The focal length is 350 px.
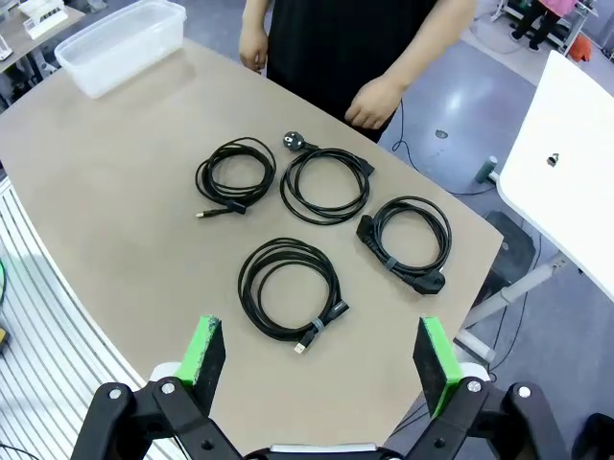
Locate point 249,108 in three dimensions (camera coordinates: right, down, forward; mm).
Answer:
(-127, -277, 697)

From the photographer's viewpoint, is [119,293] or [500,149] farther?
[500,149]

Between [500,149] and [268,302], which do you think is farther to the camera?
[500,149]

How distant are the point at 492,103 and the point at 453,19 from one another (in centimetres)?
209.2

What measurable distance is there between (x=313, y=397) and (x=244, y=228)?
287mm

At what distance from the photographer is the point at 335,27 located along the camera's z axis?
657mm

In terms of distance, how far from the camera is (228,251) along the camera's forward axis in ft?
1.783

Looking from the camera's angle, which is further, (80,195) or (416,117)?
(416,117)

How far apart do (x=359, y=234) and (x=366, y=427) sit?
30.3 centimetres

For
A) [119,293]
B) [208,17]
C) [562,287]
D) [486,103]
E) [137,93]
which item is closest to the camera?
[119,293]

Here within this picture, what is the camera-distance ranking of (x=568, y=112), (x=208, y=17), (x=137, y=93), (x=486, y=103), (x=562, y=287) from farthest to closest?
(x=208, y=17) > (x=486, y=103) > (x=562, y=287) > (x=568, y=112) > (x=137, y=93)

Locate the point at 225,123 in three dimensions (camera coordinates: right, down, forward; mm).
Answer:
(-171, -237, 671)

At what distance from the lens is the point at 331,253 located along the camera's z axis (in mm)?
559

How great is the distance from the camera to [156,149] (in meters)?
0.627

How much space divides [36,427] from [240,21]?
2.953 m

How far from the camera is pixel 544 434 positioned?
0.217 ft

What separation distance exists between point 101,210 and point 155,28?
1.516ft

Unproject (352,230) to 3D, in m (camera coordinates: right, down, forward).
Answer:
(0.072, -0.014, 0.582)

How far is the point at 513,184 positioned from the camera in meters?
0.701

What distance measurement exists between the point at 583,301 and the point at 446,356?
210.0cm

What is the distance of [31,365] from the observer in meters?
0.531

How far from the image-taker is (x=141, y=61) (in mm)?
713

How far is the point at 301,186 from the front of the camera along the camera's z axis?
61.3 centimetres
